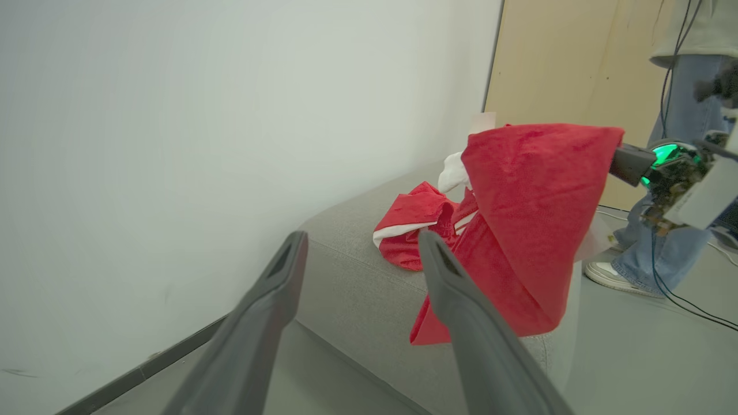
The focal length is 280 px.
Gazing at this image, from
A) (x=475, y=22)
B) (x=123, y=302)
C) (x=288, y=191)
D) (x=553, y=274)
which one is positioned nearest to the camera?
(x=553, y=274)

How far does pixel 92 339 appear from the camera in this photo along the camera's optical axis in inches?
21.48

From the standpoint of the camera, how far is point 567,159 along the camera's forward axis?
0.729 feet

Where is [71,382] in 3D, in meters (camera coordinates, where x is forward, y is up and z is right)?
(0.529, -0.371, -0.608)

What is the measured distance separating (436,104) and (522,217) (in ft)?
4.39

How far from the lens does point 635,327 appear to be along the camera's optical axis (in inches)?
33.06

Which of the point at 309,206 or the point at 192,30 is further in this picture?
the point at 309,206

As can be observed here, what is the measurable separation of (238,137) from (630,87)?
6.449 ft

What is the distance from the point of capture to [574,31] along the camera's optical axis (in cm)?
150.2

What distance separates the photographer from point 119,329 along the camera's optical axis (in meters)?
0.58

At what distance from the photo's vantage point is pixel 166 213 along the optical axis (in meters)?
0.60

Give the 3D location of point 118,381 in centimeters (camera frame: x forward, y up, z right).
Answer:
(60.1, -40.7, -56.4)

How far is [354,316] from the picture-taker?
0.54 metres

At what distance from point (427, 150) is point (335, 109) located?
0.74 metres

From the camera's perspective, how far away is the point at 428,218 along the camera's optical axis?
46.5 cm

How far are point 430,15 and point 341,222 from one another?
104.6cm

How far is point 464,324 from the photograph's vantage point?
2.80 inches

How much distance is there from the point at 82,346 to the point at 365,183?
0.91m

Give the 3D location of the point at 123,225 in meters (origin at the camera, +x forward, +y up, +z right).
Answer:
(0.541, -0.048, -0.484)

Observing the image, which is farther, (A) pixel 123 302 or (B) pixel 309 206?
(B) pixel 309 206

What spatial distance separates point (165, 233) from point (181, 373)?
332mm

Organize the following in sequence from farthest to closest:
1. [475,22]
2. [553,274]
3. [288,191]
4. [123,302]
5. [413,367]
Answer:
[475,22]
[288,191]
[123,302]
[413,367]
[553,274]

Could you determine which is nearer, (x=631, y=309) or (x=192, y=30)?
(x=192, y=30)
